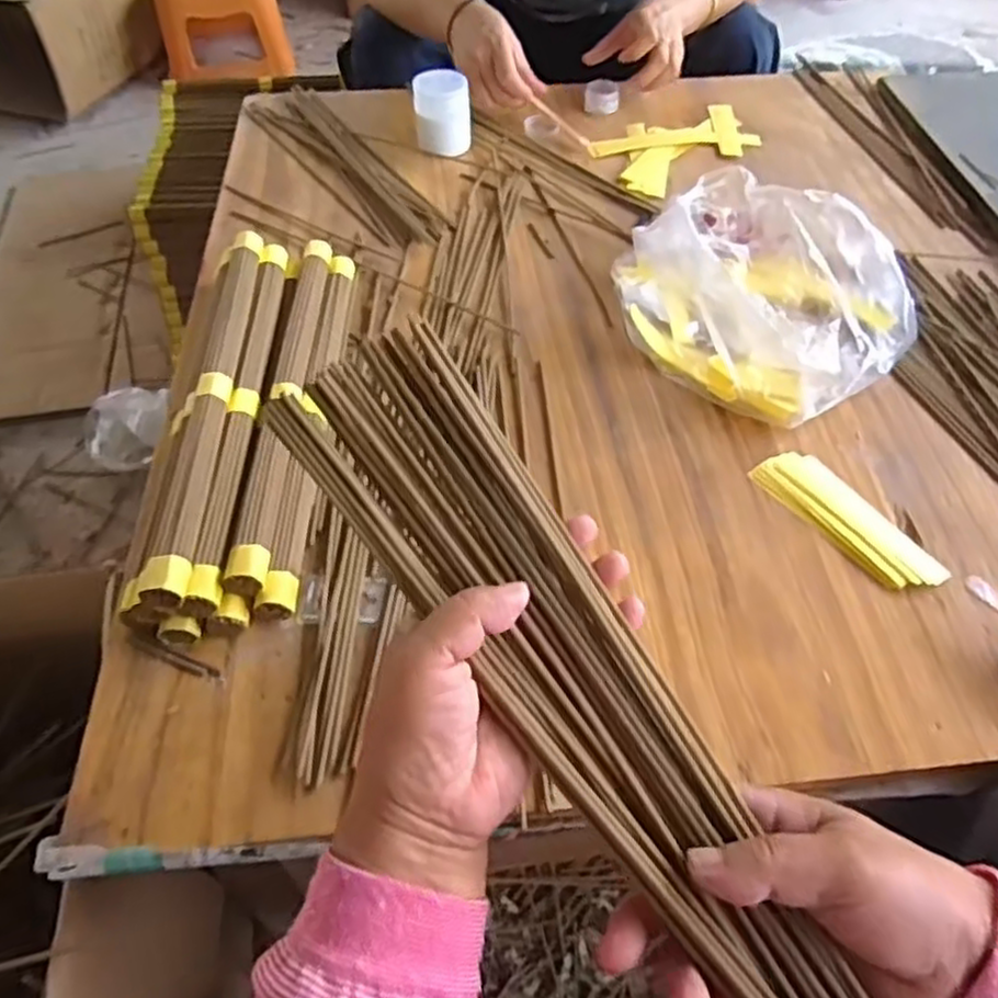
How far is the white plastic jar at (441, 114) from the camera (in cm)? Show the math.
Edges: (438, 69), (446, 158)
True span: about 9.0 cm
Span in the image = sqrt((446 - 438)^2 + (158 - 69)^2) = 89 px
Focal length: about 780 px
Depth = focal length * true span / span in the image = 780 * 9.0 / 89 = 78.9 cm
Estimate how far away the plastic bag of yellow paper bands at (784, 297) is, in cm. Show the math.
Edges: (681, 193), (851, 396)
True span: about 20.6 cm
Span in the image = sqrt((851 - 681)^2 + (396 - 193)^2) = 265 px
Depth = focal length * true span / span in the image = 780 * 20.6 / 265 = 60.6 cm
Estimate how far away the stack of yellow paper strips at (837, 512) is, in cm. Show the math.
Edges: (770, 457), (932, 587)
True span: about 13.7 cm
Span in the image = sqrt((932 - 770)^2 + (587 - 457)^2) = 208 px
Depth = focal length * true span / span in the image = 780 * 13.7 / 208 = 51.4 cm
